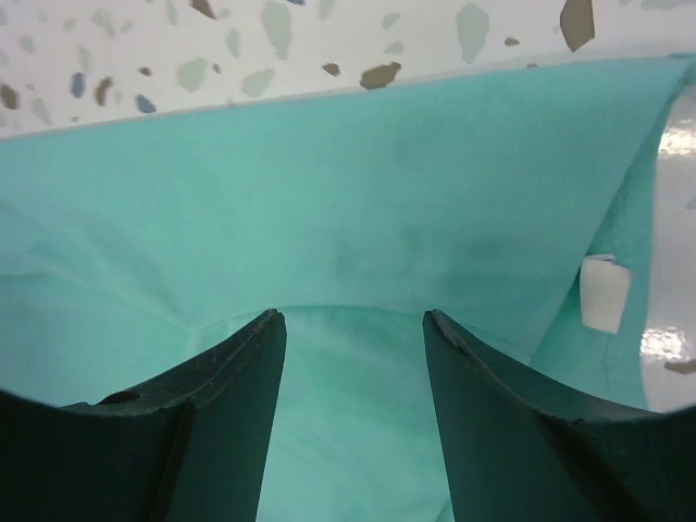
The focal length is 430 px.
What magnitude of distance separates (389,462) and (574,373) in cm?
10.6

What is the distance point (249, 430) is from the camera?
0.10 metres

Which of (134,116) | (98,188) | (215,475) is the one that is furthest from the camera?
(98,188)

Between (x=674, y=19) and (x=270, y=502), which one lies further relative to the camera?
(x=270, y=502)

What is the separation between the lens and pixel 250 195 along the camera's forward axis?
0.743 ft

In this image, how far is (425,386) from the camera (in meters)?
0.21

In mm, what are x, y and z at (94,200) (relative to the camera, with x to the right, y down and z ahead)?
(-167, -43, 270)

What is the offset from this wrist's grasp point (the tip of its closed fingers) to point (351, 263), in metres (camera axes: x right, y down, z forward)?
(-0.001, -0.020, 0.062)

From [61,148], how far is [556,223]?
0.981 feet

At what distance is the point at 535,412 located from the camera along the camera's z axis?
61 millimetres

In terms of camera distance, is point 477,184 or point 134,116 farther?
point 134,116

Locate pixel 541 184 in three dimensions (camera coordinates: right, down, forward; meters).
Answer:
(0.074, -0.033, 0.171)

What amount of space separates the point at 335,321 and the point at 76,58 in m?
0.22

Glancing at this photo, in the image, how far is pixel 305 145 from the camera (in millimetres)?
208

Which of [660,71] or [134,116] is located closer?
[660,71]

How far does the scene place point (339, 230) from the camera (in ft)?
0.69

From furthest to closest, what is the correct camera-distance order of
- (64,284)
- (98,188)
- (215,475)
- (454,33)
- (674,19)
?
(64,284) > (98,188) > (454,33) > (674,19) > (215,475)

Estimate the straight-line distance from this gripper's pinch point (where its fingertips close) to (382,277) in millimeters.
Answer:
61

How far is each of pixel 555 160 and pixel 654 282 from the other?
0.198ft

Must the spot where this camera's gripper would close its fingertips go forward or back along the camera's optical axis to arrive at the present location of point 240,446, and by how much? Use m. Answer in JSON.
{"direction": "back", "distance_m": 0.054}

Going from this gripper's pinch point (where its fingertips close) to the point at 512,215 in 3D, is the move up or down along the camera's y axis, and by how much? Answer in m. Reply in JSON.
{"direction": "up", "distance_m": 0.039}

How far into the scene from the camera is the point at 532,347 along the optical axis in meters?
0.19

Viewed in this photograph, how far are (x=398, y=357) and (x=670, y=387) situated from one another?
11.3 centimetres

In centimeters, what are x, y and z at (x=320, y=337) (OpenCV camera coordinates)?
(-1.9, 3.7, 22.7)

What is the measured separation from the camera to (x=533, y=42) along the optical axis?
162mm

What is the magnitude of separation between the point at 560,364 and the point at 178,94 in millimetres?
235

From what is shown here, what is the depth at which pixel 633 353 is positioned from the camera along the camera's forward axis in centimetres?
17.1
